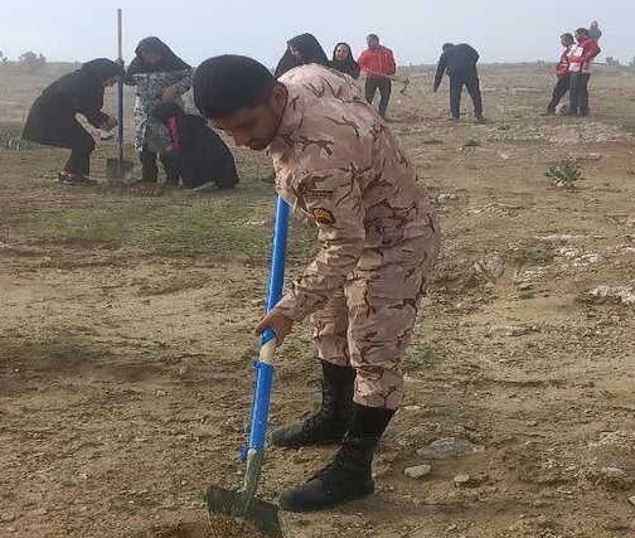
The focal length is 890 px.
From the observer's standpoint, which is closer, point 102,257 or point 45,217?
point 102,257

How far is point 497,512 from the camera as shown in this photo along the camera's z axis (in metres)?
2.90

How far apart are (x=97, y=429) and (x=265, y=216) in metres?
4.14

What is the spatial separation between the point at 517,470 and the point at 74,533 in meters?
1.50

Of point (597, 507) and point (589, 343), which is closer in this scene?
point (597, 507)

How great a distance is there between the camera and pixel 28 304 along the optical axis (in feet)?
17.2

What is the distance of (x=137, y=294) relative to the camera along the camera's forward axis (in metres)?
5.54

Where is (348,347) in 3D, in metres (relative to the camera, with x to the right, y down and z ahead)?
(0.11, 0.28, 3.18)

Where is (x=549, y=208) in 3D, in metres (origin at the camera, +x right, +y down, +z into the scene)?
(1.92, -0.50, 7.24)

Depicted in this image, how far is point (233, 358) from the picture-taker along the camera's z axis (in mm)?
4369

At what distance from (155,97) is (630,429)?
6375 mm

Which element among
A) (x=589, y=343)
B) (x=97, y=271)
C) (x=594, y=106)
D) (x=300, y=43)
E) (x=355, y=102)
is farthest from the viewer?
(x=594, y=106)

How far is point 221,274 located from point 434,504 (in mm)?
3217

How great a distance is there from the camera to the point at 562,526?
110 inches

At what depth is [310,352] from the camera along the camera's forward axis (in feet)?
14.6

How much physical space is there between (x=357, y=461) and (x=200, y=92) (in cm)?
135

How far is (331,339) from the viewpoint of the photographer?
3235mm

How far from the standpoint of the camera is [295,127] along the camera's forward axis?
2402 mm

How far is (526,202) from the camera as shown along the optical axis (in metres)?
7.57

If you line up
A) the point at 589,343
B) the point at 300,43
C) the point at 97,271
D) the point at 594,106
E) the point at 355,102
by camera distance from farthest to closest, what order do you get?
the point at 594,106, the point at 300,43, the point at 97,271, the point at 589,343, the point at 355,102

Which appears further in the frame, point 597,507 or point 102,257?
point 102,257

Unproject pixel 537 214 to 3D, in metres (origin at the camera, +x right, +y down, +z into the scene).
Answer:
(1.74, -0.43, 6.94)

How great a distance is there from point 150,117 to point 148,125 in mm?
77
